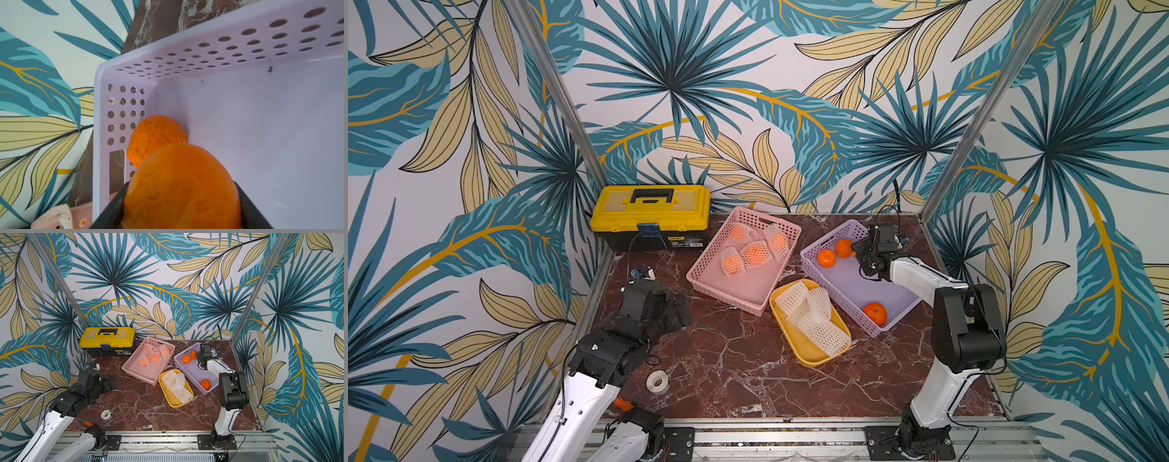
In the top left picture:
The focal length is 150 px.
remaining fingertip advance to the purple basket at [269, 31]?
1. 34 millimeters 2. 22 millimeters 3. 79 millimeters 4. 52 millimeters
1

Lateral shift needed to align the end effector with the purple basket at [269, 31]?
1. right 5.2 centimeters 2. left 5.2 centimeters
1

